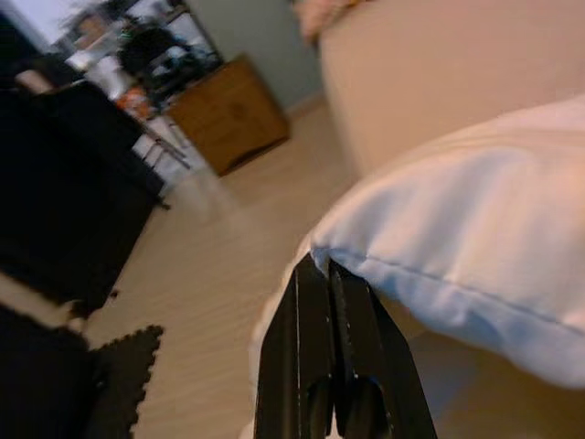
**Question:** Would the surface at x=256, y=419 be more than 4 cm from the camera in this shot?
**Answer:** Yes

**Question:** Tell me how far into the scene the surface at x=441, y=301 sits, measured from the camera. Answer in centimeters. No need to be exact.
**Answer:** 8

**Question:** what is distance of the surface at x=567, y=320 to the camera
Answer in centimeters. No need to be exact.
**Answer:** 6

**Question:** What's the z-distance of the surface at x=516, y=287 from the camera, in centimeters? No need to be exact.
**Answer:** 7

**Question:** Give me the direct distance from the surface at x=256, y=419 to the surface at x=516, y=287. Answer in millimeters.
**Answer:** 53

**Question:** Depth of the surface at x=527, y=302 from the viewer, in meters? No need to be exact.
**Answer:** 0.07

